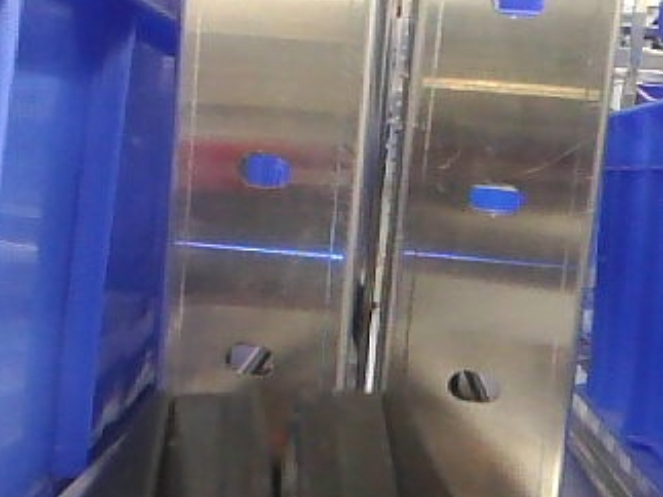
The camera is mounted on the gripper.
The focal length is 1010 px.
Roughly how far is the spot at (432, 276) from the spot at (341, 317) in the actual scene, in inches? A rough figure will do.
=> 1
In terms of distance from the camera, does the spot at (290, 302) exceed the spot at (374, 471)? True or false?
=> true
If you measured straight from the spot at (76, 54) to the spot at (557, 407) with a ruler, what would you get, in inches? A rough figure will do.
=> 7
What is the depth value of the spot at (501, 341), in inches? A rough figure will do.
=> 11
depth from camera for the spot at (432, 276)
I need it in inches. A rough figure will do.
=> 11
